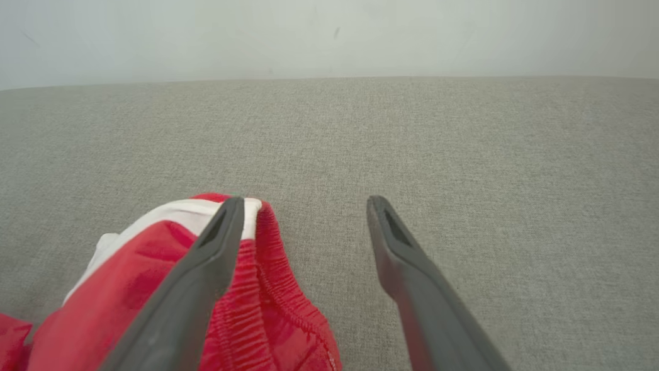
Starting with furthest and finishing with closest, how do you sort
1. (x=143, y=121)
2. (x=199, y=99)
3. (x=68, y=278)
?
(x=199, y=99)
(x=143, y=121)
(x=68, y=278)

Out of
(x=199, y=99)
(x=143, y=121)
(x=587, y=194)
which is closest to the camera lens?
(x=587, y=194)

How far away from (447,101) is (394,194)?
0.130 meters

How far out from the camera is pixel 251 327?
0.362 ft

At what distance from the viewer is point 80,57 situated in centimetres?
50.8

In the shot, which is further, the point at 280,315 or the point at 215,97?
the point at 215,97

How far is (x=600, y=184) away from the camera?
8.19 inches

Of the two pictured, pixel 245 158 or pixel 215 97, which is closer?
pixel 245 158

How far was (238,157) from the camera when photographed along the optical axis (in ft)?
0.784

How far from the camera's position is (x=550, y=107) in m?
0.272

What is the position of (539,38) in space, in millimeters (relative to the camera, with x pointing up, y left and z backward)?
(195, -278, -406)

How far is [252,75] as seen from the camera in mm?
499

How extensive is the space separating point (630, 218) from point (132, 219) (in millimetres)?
317

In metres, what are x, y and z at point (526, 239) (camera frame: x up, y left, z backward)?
(-0.031, -0.113, -0.183)

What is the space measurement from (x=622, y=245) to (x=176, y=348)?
0.754 ft

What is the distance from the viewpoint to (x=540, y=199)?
0.658ft

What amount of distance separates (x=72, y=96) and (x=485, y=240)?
1.483 feet

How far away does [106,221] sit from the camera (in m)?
0.204

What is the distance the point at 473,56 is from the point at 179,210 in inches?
17.64

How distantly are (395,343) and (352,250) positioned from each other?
0.170ft

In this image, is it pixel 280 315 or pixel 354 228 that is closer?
pixel 280 315

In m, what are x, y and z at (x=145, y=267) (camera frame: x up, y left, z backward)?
(-0.027, 0.061, -0.100)

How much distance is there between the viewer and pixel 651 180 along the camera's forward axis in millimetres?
210
